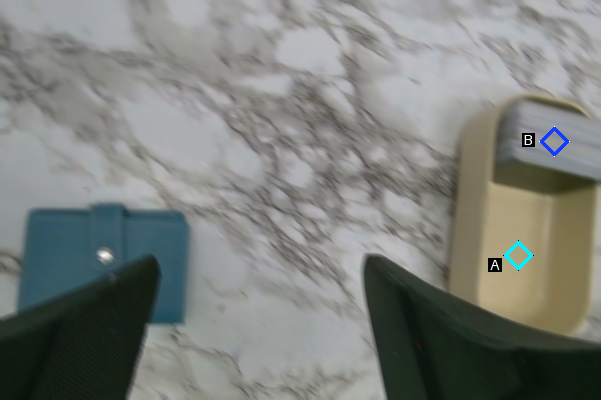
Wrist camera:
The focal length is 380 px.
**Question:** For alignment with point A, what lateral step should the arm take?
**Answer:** right by 215 mm

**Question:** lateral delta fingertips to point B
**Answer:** right by 207 mm

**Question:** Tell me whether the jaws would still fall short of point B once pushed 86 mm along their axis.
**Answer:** yes

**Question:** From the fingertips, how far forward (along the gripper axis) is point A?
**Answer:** about 100 mm

